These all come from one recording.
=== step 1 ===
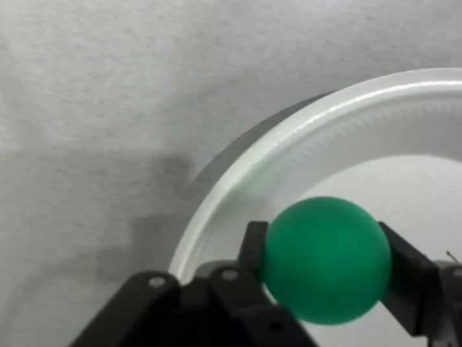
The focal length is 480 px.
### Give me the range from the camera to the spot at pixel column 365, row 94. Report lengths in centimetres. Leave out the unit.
18.1

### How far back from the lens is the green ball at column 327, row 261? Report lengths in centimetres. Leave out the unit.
15.1

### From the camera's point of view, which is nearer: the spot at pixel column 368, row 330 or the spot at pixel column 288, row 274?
spot at pixel column 288, row 274

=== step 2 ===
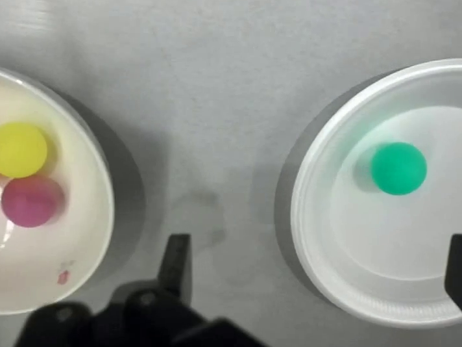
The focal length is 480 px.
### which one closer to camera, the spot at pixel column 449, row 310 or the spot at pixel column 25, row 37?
spot at pixel column 25, row 37

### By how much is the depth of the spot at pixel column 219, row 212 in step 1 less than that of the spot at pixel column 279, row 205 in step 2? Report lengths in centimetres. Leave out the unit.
20.5

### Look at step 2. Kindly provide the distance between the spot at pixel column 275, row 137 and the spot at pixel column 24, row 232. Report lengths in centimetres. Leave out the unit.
21.2

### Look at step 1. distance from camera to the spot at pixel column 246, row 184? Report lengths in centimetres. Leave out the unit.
18.5

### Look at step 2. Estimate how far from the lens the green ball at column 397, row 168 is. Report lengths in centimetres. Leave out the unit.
34.8

